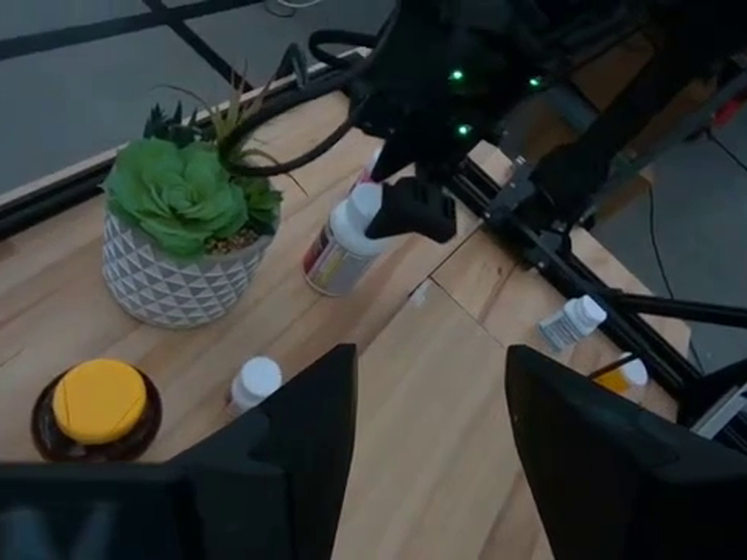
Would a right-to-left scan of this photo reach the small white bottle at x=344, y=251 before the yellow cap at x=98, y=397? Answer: Yes
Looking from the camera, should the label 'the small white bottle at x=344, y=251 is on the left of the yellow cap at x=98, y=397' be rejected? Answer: Yes
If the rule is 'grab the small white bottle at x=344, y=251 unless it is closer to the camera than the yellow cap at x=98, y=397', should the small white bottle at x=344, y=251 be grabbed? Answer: Yes
